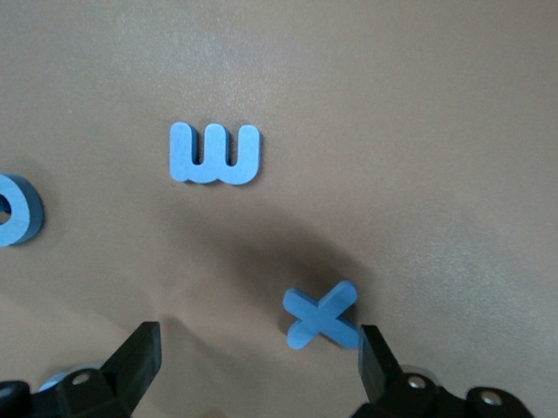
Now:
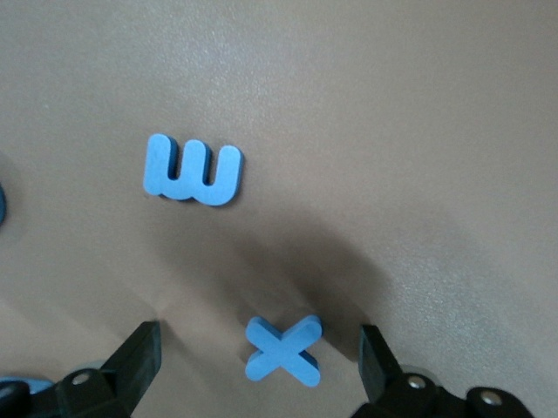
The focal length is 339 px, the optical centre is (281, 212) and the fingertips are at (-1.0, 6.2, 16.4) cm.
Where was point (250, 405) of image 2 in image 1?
[295, 374]
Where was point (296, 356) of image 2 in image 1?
[334, 321]
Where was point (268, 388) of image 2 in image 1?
[311, 356]
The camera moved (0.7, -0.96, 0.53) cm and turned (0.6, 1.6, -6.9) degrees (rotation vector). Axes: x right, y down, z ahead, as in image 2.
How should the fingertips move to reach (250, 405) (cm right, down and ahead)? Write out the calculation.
Match in image 1: (295, 374)
Lens distortion: small
Corrected for the turn = (295, 374) rotated by (-0.6, -1.6, 6.9) degrees = (266, 378)
Shift in y = 378 − 405 = -27 px
Pixels from centre = 378 − 212 = 166 px
Depth = (focal length × move down − pixels from centre × move ahead) / shift = (339 × (-0.96) − 166 × 0.53) / (-27) = (-325.44 − 87.98) / (-27) = -413.42 / (-27) = 15.3 cm
Right of the camera = (x − centre x) × depth / focal length = (250 − 281) × 15.3 / 339 = -1.4 cm
Down from the camera = (y − centre y) × depth / focal length = (405 − 212) × 15.3 / 339 = 8.7 cm
Offset = (right, down, depth) − fingertips = (-1.4, 8.7, 15.3) − (-1.0, 6.2, 16.4) = (-0.4, 2.5, -1.1) cm
Would closing now pinch that exact spot? no
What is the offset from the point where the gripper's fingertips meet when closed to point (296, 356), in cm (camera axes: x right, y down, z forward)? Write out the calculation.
Match in image 1: (334, 321)
Lens distortion: small
Corrected for the turn = (334, 321) rotated by (-0.6, -1.6, 6.9) degrees = (311, 330)
Shift in y = 330 − 356 = -26 px
Pixels from centre = 330 − 212 = 118 px
Depth = (focal length × move down − pixels from centre × move ahead) / shift = (339 × (-0.96) − 118 × 0.53) / (-26) = (-325.44 − 62.54) / (-26) = -387.98 / (-26) = 14.9 cm
Right of the camera = (x − centre x) × depth / focal length = (296 − 281) × 14.9 / 339 = 0.7 cm
Down from the camera = (y − centre y) × depth / focal length = (356 − 212) × 14.9 / 339 = 6.3 cm
Offset = (right, down, depth) − fingertips = (0.7, 6.3, 14.9) − (-1.0, 6.2, 16.4) = (1.7, 0.1, -1.5) cm
Would closing now pinch that exact spot? yes
